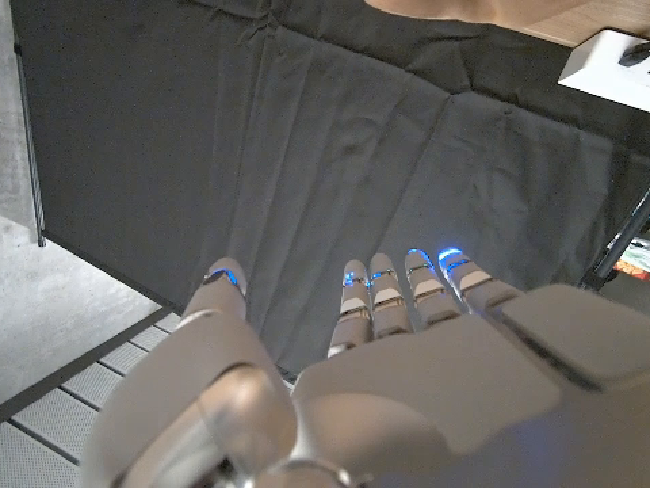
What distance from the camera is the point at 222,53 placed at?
688mm

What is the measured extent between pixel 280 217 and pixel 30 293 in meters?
1.131

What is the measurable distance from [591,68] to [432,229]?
0.325 metres

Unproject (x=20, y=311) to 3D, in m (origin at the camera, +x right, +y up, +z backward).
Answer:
(-1.190, -0.242, -1.109)

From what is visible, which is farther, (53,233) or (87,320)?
(87,320)

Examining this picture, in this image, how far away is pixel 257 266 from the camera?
82.1cm

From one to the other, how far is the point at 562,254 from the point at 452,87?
36.7 cm

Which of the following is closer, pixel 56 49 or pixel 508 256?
pixel 508 256

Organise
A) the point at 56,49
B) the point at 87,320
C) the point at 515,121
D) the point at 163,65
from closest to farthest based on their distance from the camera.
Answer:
the point at 515,121 → the point at 163,65 → the point at 56,49 → the point at 87,320

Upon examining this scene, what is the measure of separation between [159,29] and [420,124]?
25.23 inches

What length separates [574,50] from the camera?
1.516ft

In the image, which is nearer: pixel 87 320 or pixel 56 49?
pixel 56 49

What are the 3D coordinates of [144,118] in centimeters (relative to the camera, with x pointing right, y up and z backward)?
(-48.9, 30.9, -80.3)

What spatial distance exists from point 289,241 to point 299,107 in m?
0.293

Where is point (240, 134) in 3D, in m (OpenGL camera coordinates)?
(-0.207, 0.242, -0.734)

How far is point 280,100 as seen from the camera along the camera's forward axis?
0.687 metres

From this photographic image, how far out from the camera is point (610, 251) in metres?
0.599

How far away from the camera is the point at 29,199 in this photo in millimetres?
1020

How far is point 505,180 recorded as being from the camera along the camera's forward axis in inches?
23.91

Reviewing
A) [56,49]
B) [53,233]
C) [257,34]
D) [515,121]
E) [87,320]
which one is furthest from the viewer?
[87,320]

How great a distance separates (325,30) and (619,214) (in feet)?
2.111

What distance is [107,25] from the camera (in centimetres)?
75.6

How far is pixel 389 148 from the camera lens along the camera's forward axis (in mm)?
652
